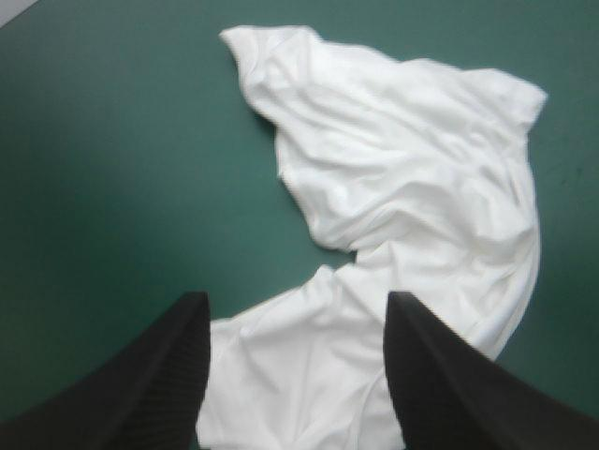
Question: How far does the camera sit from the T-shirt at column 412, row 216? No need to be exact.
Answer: roughly 0.41 meters

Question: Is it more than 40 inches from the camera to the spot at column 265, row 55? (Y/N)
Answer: N

